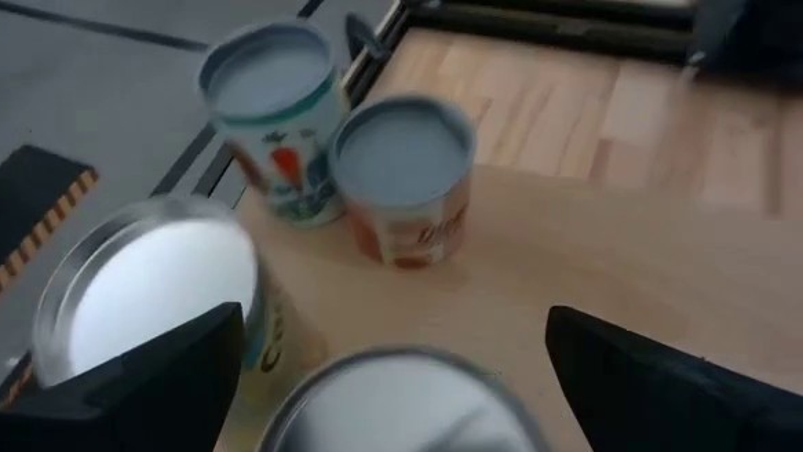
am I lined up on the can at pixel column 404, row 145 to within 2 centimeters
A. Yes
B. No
B. No
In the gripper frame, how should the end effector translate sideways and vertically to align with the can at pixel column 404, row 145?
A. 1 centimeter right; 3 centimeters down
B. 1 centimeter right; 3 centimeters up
B. 1 centimeter right; 3 centimeters up
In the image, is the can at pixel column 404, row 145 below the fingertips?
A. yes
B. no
B. no
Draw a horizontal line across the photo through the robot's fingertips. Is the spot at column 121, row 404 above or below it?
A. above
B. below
B. below
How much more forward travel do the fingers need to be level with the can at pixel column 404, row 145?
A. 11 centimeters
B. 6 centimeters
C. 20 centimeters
A. 11 centimeters
